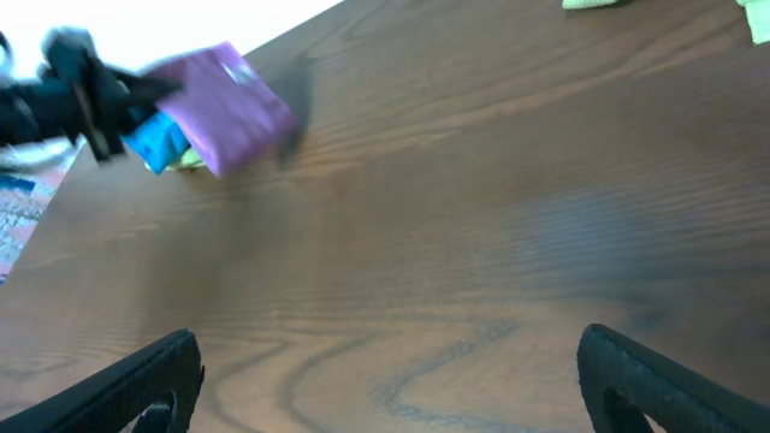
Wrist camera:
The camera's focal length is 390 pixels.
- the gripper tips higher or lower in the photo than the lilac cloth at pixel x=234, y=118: Lower
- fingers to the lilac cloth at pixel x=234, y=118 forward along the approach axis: 14.0 inches
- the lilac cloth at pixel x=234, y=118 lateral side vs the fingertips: Left
